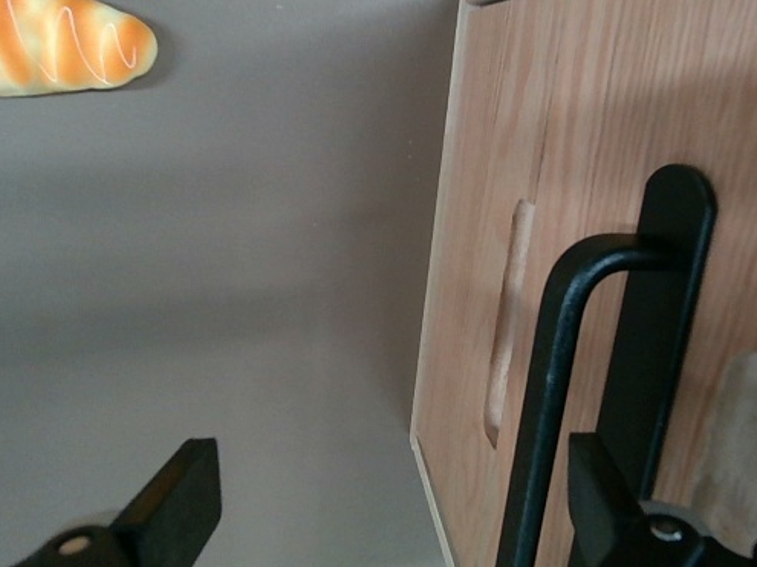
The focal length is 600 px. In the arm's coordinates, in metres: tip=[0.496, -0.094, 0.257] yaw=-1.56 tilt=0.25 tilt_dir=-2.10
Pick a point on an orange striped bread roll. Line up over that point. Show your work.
Orange striped bread roll: pixel (40, 35)
Going straight down, the gripper lands at: (332, 200)
Gap right in the image ≈ -0.147 m
Gap up in the image ≈ 0.107 m
Image right, in the arm's axes = (cos(yaw), sin(yaw)) = (cos(-1.56), sin(-1.56)) = (0.011, -1.000)
Image up, in the arm's axes = (-sin(yaw), cos(yaw)) = (1.000, 0.011)
Move = gap right · image right + gap up · image up = -0.147 · (0.011, -1.000) + 0.107 · (1.000, 0.011) = (0.105, 0.148) m
Target = tip + move = (0.496, -0.094) + (0.105, 0.148) = (0.601, 0.054) m
Distance to move = √(0.105² + 0.148²) = 0.181 m
Lined up before the move (within 0.02 m)? 0.181 ≥ 0.02, so no
